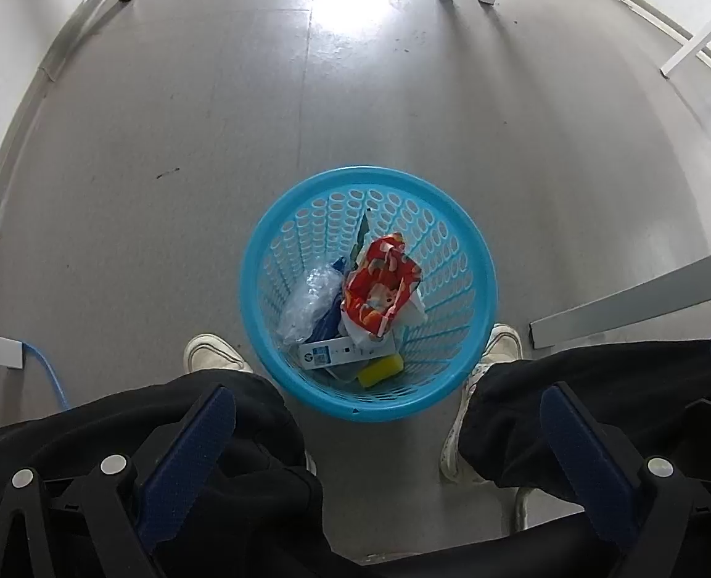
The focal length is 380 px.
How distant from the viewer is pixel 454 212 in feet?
1.273

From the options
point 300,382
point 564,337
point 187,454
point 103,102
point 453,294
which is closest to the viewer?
point 187,454

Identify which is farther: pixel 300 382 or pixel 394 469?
pixel 394 469

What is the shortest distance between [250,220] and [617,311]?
56.9cm

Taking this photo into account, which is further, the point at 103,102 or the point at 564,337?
the point at 103,102

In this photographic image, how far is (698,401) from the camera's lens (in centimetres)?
15.6

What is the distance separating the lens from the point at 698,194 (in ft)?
2.813

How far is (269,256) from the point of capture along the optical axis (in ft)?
1.252

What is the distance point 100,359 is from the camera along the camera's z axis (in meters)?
0.509

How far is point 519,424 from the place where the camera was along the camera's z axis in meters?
0.379

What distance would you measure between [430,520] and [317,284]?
410 mm

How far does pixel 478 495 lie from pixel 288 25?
105.9 centimetres

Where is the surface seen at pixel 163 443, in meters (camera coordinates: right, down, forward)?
(-0.047, 0.037, 0.077)

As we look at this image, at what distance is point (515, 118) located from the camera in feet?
2.487

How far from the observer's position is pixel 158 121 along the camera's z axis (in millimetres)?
629

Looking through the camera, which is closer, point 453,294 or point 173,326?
point 453,294

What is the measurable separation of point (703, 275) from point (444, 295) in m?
0.312

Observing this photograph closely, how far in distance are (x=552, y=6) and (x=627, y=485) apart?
159.4 cm

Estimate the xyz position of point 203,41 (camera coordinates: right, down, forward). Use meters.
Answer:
(-0.368, -0.571, 0.697)

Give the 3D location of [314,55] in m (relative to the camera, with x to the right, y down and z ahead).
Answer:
(-0.100, -0.513, 0.723)

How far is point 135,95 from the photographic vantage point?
2.091 ft

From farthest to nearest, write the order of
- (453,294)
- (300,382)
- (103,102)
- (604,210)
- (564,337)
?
(604,210) → (103,102) → (564,337) → (453,294) → (300,382)

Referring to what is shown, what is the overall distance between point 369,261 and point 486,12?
991 mm
